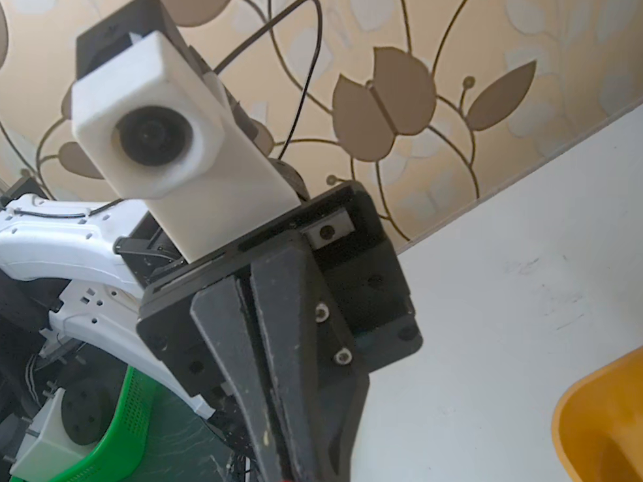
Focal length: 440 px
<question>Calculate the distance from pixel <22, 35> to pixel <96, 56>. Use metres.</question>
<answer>0.571 m.</answer>
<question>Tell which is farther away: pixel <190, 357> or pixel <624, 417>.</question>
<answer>Pixel <624, 417>.</answer>
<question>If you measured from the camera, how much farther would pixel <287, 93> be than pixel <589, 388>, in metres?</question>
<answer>0.278 m.</answer>
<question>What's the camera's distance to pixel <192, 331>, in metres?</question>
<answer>0.169 m.</answer>
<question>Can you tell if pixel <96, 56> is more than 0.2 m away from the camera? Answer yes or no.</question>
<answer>No.</answer>
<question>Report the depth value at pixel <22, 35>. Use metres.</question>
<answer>0.558 m.</answer>
